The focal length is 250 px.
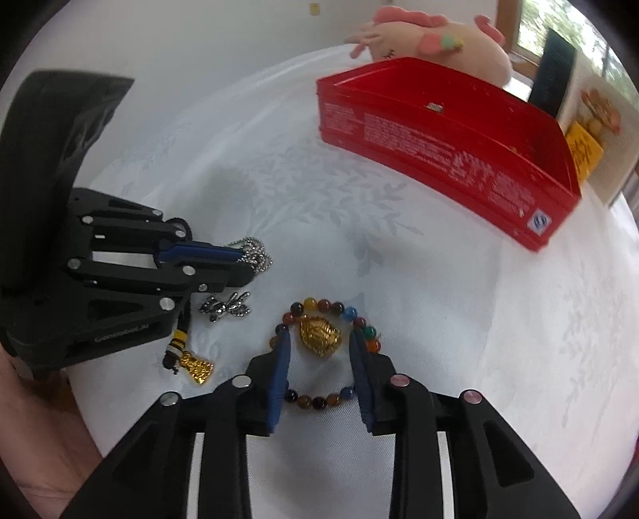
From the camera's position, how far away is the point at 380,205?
0.180 meters

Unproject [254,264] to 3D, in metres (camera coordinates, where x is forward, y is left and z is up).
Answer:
(0.161, 0.043, 0.005)

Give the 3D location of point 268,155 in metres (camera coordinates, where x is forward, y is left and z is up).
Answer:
(0.228, 0.052, 0.119)

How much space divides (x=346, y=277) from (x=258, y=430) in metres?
0.107

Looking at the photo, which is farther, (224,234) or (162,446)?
(224,234)

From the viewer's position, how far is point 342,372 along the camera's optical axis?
125 mm

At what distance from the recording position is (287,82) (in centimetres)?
35.8

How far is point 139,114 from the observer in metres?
0.413

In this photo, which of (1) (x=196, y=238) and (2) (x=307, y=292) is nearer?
(2) (x=307, y=292)

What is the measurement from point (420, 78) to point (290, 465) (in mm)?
472

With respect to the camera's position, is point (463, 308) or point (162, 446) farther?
point (463, 308)

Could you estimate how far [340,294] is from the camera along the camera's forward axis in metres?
0.148

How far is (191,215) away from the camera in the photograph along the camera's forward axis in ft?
0.647

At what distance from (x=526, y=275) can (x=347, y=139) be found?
198 millimetres

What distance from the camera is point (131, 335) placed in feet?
0.248

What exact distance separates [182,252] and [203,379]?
7.7cm

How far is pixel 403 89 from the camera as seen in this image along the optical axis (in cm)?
29.5
